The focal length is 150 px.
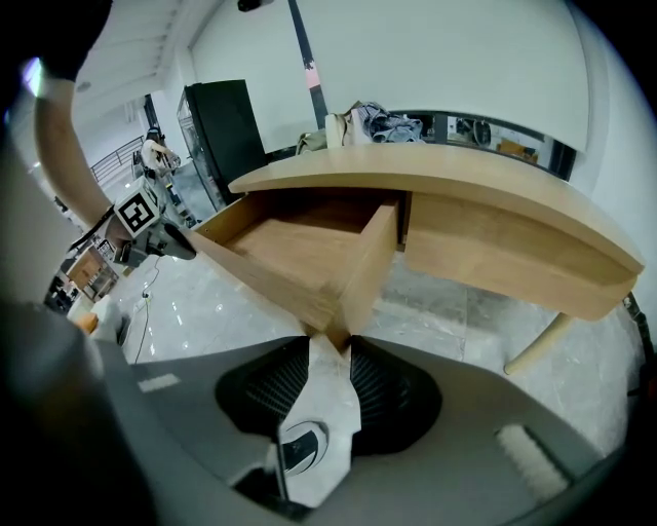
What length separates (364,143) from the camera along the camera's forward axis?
2.237 feet

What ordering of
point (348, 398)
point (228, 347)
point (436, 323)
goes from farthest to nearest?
point (228, 347), point (436, 323), point (348, 398)

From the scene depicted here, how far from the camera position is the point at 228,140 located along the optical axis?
2.220 feet

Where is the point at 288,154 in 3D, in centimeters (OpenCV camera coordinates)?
(-39.9, -101.1, 129.5)

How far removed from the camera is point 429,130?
0.736 meters

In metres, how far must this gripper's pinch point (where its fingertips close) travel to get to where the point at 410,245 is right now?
0.152

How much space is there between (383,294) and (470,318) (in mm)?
316

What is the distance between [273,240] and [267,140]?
5.187 ft

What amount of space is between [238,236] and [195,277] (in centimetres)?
93.7

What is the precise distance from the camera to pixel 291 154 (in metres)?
1.283

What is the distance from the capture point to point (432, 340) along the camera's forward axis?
0.379 meters

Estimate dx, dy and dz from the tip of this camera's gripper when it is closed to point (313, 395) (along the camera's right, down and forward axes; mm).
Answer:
(-39, 313, 233)

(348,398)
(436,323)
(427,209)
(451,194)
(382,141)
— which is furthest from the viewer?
(382,141)

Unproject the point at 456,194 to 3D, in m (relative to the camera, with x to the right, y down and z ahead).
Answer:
(0.105, -0.055, 0.103)

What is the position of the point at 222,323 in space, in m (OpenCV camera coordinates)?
(-0.463, 0.271, 0.557)

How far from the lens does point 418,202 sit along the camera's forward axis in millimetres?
148

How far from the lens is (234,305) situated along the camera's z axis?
61.8 centimetres

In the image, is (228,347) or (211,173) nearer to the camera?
(228,347)

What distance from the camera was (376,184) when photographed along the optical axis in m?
0.140

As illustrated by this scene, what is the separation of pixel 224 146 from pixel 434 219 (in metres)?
1.092

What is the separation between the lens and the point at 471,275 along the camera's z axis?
0.518ft

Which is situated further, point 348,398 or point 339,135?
point 339,135

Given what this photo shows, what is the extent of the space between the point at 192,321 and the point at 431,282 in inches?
42.87

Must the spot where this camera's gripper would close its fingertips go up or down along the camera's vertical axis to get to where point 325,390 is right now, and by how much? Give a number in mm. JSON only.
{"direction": "down", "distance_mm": 300}

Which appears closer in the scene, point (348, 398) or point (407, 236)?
point (407, 236)

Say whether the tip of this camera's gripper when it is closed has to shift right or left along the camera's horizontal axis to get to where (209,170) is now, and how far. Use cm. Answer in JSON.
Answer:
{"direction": "left", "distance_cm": 69.5}

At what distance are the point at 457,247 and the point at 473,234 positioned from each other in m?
0.024
